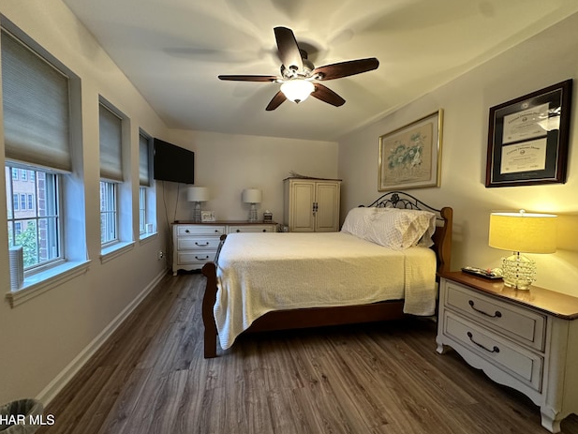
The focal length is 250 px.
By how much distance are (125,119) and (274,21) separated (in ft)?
6.28

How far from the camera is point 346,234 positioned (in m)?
3.36

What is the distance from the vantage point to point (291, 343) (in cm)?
216

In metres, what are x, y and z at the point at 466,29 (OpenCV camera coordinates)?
(1.27, -1.35, 1.77)

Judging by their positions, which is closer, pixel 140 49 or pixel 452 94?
pixel 140 49

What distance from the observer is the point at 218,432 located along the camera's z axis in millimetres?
1299

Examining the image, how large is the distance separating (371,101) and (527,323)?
8.58ft

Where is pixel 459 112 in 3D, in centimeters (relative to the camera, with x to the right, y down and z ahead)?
(167, -102, 242)

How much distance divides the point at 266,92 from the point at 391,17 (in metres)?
1.47

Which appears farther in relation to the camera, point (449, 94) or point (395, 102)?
point (395, 102)

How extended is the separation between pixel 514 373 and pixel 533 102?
1870mm

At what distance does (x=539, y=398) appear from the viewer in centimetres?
138

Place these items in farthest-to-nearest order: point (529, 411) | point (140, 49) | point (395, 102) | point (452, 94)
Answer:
1. point (395, 102)
2. point (452, 94)
3. point (140, 49)
4. point (529, 411)

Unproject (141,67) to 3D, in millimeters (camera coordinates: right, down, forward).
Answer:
(-1378, -1404, 2309)

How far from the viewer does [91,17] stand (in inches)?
67.0

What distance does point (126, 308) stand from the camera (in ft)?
8.35

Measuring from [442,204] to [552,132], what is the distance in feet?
3.38

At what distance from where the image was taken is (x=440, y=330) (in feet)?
6.67

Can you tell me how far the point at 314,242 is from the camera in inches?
110

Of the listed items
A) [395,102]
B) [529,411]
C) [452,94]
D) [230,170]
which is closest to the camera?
[529,411]

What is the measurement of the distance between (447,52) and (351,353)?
2.60m

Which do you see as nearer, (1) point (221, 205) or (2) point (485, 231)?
(2) point (485, 231)

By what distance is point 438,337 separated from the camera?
80.5 inches
